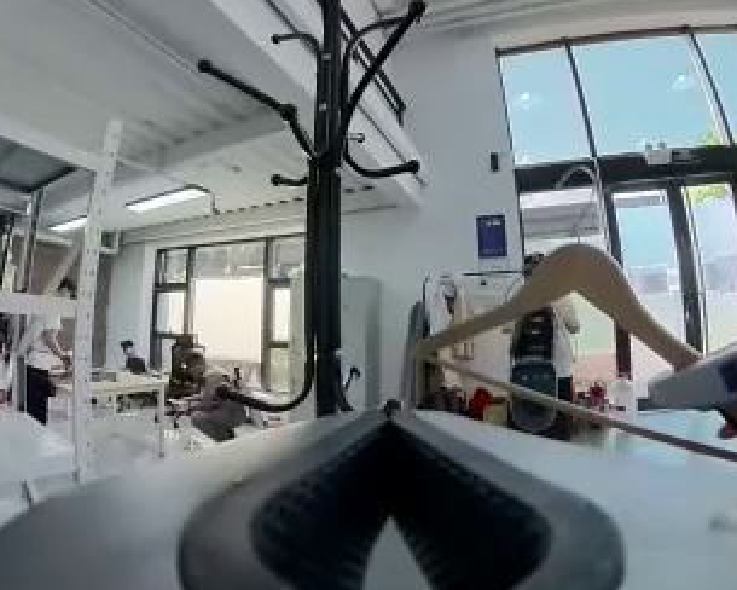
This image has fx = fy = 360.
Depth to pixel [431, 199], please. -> 378.2 cm
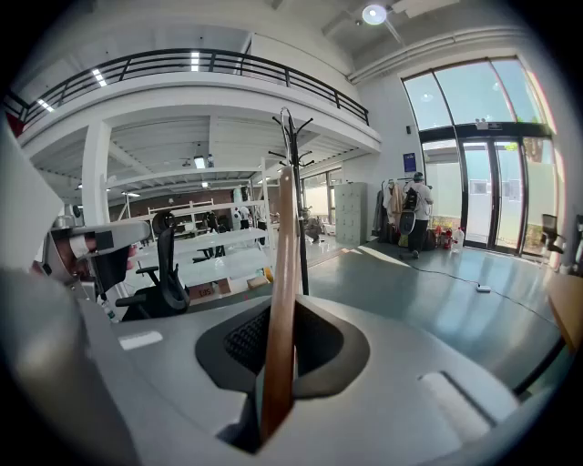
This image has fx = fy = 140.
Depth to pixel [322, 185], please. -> 502.6 cm
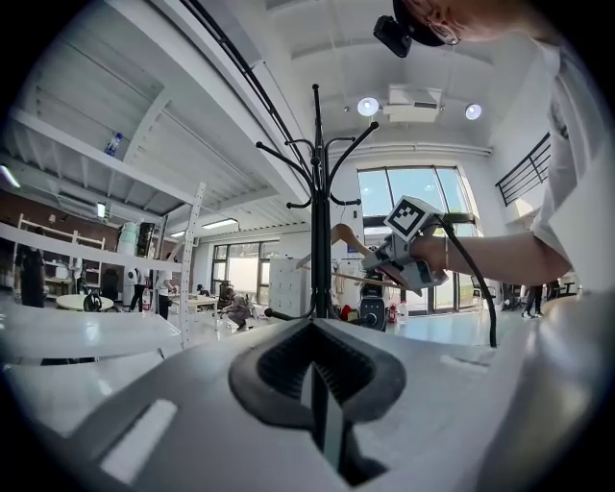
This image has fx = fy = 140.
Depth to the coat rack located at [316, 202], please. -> 38.7 cm
